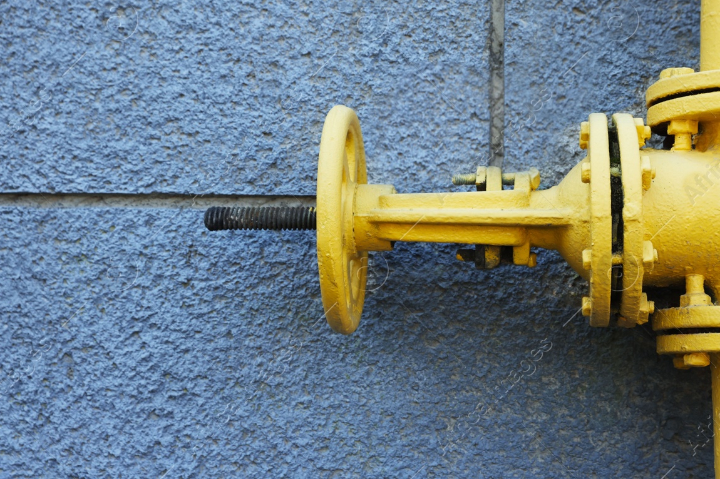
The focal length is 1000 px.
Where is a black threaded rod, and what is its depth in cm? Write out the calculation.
Location: (260, 218)
Edge pixels: (205, 218), (315, 219)
Apparent size = √((315 − 205)² + (219 − 218)²) = 110 px
Physical size ≈ 9.5 cm
Depth = focal length × physical size ÷ apparent size = 1000 × 9.5 ÷ 110 = 86.4 cm
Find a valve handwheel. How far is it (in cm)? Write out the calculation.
Location: (340, 220)
Edge pixels: (340, 106), (342, 332)
Apparent size = √((342 − 340)² + (332 − 106)²) = 226 px
Physical size ≈ 18.2 cm
Depth = focal length × physical size ÷ apparent size = 1000 × 18.2 ÷ 226 = 80.5 cm
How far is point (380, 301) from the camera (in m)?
0.935
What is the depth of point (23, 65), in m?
0.961
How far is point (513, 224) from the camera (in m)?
0.806
